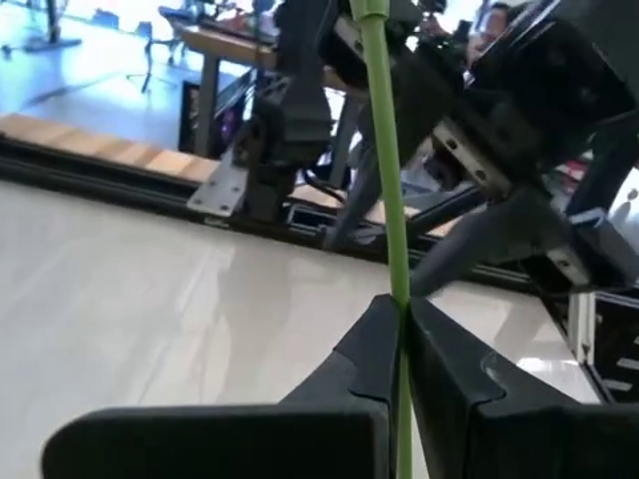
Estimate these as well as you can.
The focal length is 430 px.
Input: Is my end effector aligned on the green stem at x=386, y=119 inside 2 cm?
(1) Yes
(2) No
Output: 2
